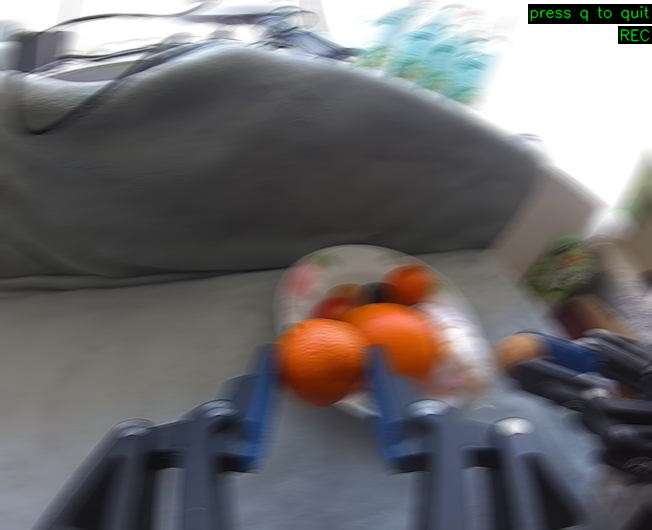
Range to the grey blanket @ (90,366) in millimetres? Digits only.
155

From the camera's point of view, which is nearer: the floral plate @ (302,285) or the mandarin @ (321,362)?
mandarin

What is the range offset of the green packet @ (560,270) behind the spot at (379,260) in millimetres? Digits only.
288

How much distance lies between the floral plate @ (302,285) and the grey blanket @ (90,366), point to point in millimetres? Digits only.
187

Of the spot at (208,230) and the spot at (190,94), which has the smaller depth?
spot at (190,94)

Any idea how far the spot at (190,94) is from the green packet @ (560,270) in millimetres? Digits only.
827

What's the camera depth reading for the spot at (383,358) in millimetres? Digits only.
105

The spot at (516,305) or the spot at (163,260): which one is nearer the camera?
spot at (163,260)

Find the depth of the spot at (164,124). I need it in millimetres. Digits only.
145

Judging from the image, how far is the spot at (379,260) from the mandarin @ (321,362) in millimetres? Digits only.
206

